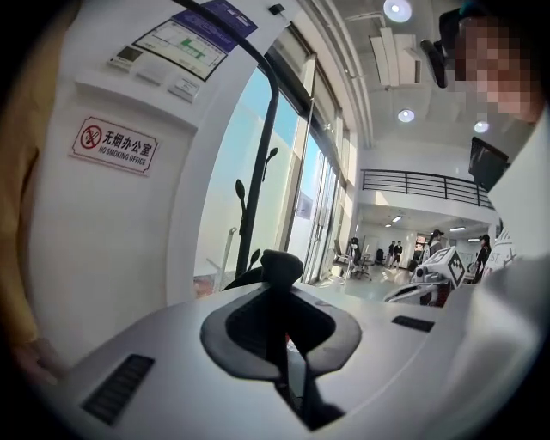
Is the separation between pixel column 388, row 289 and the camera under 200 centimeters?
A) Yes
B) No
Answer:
B
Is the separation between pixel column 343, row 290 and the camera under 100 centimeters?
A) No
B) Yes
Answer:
A
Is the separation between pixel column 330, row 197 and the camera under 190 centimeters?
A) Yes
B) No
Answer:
B
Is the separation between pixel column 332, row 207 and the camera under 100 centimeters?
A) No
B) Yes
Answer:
A
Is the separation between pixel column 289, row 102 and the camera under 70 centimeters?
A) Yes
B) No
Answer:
B
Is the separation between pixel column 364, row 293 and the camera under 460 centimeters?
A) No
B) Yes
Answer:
B
